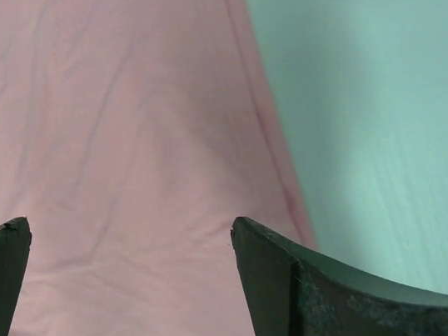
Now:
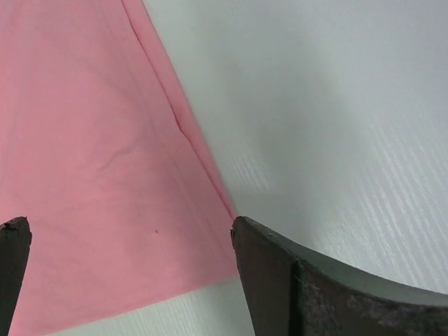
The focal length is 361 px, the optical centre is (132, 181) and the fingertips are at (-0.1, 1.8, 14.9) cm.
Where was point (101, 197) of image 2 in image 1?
[204, 257]
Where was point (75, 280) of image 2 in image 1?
[170, 320]
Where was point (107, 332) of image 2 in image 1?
out of view
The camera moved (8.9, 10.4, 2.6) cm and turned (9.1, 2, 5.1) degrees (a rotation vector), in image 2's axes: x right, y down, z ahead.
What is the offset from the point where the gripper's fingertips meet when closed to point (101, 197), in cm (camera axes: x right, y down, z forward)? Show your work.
In image 1: (204, 257)
Lens distortion: small
With the camera's turn undone = (204, 257) rotated by (-9.1, -2, -5.1) degrees = (203, 312)
Shift in y = 312 - 197 = 115 px
Pixels from centre = 312 - 181 = 131 px
Depth = (focal length * move down - pixels from centre * move ahead) / shift = (361 * 10.4 - 131 * 2.6) / 115 = (3754.4 - 340.6) / 115 = 3413.8 / 115 = 29.7 cm
Right of the camera = (x - centre x) * depth / focal length = (101 - 132) * 29.7 / 361 = -2.6 cm
Down from the camera = (y - centre y) * depth / focal length = (197 - 181) * 29.7 / 361 = 1.3 cm
Offset = (right, down, depth) - fingertips = (-2.6, 1.3, 29.7) - (-0.1, 1.8, 14.9) = (-2.5, -0.5, 14.8) cm
Between the fingers? no
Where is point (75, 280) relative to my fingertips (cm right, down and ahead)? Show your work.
In image 1: (170, 320)
Lens distortion: small
With the camera's turn undone = (170, 320) rotated by (-9.1, -2, -5.1) degrees = (176, 386)
Shift in y = 386 - 280 = 106 px
Pixels from centre = 386 - 181 = 205 px
Depth = (focal length * move down - pixels from centre * move ahead) / shift = (361 * 10.4 - 205 * 2.6) / 106 = (3754.4 - 533) / 106 = 3221.4 / 106 = 30.4 cm
Right of the camera = (x - centre x) * depth / focal length = (75 - 132) * 30.4 / 361 = -4.8 cm
Down from the camera = (y - centre y) * depth / focal length = (280 - 181) * 30.4 / 361 = 8.3 cm
Offset = (right, down, depth) - fingertips = (-4.8, 8.3, 30.4) - (-0.1, 1.8, 14.9) = (-4.7, 6.5, 15.5) cm
Between the fingers? no
